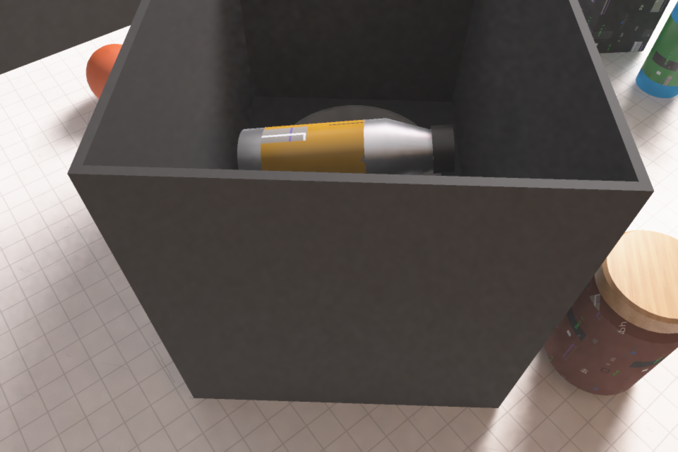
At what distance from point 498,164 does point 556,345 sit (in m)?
0.125

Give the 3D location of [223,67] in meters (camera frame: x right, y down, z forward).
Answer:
(-0.084, -0.116, 0.407)

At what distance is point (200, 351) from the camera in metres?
0.307

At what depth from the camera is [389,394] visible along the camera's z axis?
1.153 ft

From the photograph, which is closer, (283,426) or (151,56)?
(151,56)

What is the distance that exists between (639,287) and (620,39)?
0.383 meters

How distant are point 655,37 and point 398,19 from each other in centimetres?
33.0

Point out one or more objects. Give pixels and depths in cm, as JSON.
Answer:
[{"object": "jar", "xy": [621, 317], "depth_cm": 30.6}]

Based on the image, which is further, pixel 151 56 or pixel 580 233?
pixel 151 56

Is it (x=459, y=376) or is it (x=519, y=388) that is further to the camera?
(x=519, y=388)

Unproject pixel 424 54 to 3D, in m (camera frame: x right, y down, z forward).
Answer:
(0.076, -0.153, 0.497)

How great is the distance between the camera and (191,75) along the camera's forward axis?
0.325 m

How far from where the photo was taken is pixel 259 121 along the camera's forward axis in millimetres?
521

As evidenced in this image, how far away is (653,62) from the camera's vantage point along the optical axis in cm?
53.5

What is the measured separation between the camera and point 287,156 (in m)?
0.343

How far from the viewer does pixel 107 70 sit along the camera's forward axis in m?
0.490

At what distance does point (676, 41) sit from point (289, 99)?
1.178 feet

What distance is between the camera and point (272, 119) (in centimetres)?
52.3
